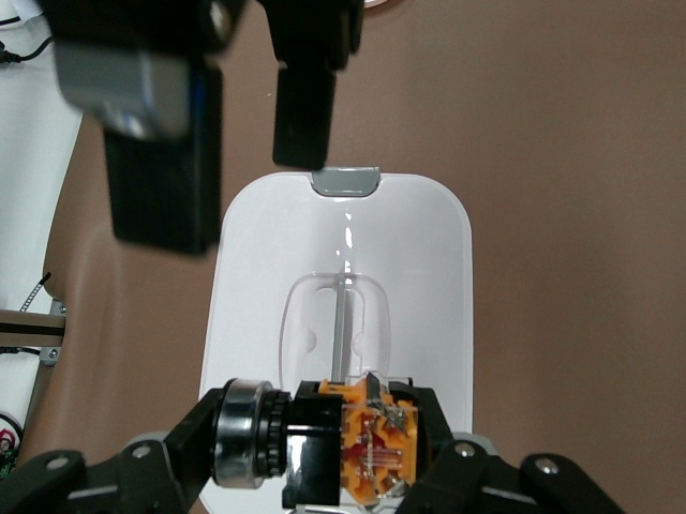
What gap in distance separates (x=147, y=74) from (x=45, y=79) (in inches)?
29.47

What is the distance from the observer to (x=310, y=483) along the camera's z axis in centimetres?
12.2

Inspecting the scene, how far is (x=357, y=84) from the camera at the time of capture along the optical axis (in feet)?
1.952

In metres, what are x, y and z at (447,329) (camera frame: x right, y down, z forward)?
(0.088, 0.059, 0.361)

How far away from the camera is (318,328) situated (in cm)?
37.2

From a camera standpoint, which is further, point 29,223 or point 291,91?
point 29,223

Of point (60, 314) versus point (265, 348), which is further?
point (60, 314)

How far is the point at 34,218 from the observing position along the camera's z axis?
1.980 feet

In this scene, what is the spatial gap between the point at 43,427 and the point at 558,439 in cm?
63.7

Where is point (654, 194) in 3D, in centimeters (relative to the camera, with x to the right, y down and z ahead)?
(38.8, -8.5, 51.8)

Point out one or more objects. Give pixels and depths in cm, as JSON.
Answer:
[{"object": "orange switch", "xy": [359, 443], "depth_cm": 12.4}]

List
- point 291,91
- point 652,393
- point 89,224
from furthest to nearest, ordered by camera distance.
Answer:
point 89,224 → point 652,393 → point 291,91

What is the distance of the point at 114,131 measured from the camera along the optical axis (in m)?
0.118

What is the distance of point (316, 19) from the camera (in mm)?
155

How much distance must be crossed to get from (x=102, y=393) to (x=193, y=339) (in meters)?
0.136

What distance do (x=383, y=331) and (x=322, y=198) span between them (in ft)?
0.449

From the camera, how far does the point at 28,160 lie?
62.8 centimetres

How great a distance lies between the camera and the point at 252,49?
626mm
